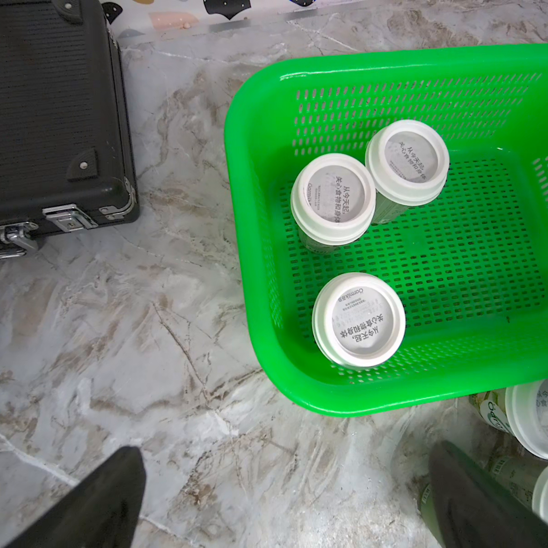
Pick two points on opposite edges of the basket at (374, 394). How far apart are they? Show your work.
Actual size ≈ 26.4 cm
Opposite edges: (443, 49), (489, 389)
Size in pixels = √((489 - 443)² + (389 - 49)²) = 343 px
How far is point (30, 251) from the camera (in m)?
0.289
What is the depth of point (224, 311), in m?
0.304
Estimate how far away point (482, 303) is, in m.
0.321
